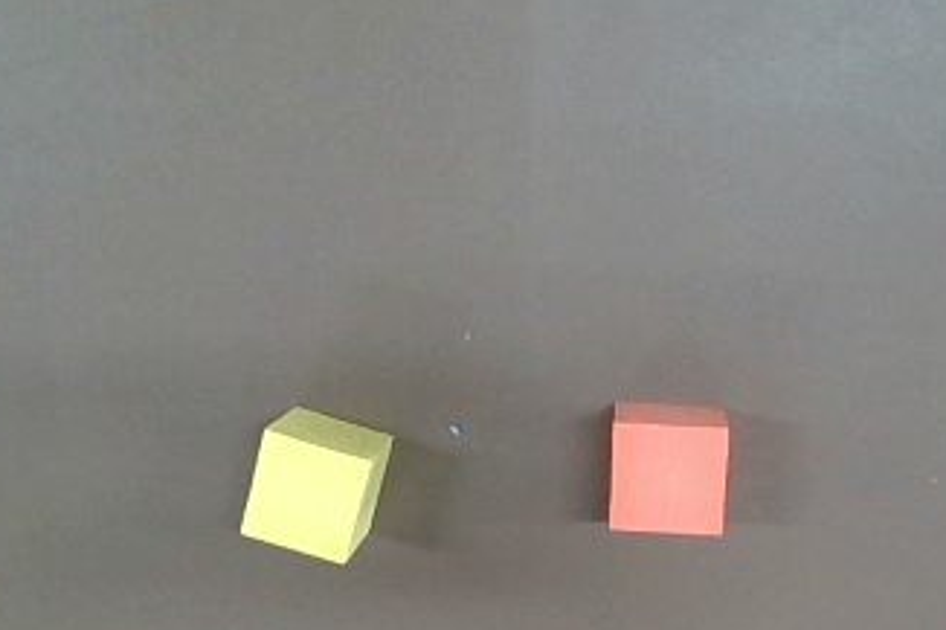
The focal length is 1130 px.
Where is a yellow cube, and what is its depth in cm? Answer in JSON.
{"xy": [317, 477], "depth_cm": 60.2}
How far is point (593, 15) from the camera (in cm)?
59.3
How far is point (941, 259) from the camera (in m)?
0.623
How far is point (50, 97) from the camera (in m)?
0.611
